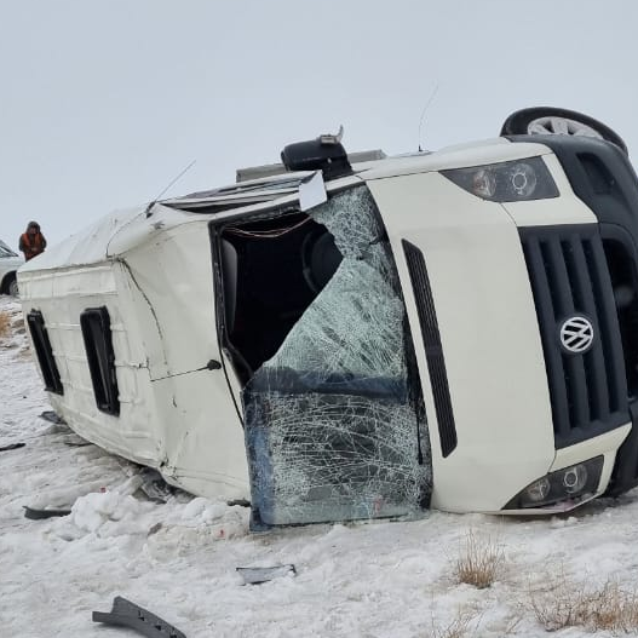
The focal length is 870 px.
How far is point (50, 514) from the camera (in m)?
5.039
